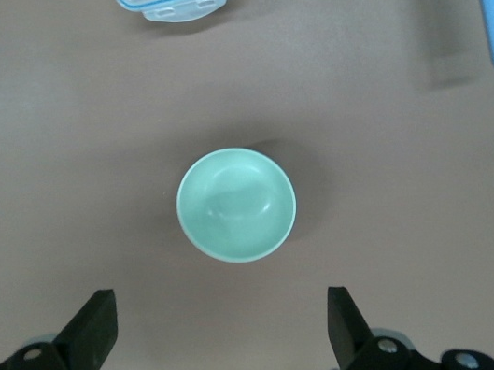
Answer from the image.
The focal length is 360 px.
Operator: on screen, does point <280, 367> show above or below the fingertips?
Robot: Below.
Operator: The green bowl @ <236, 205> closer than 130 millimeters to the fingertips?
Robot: No.
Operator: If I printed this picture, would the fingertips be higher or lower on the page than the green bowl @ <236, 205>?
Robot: Lower.
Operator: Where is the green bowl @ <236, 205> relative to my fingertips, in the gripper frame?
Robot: 2 millimeters right; 26 millimeters down; 286 millimeters forward.
